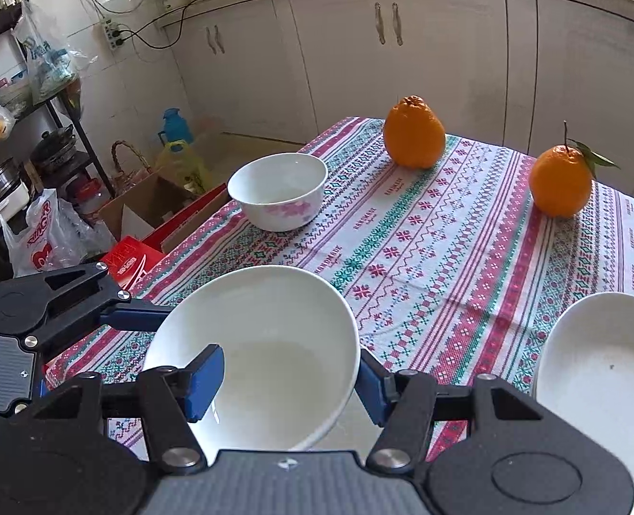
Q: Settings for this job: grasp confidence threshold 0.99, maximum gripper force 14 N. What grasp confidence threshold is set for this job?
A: The grasp confidence threshold is set to 0.99.
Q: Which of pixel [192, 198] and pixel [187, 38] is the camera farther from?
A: pixel [187, 38]
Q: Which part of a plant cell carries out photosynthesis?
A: The chloroplast
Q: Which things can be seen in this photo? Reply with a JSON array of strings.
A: ["bowls", "oranges", "patterned tablecloth", "gripper", "cupboards", "shelf", "plastic bags", "cardboard box", "blue jug"]
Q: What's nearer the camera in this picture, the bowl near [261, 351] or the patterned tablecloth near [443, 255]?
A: bowl
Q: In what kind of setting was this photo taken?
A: It looks like a home kitchen, with pale cupboards along the wall.
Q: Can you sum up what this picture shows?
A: A black gripper with blue pads is at a white bowl on a table with a colourful patterned cloth, with other bowls and two oranges nearby.
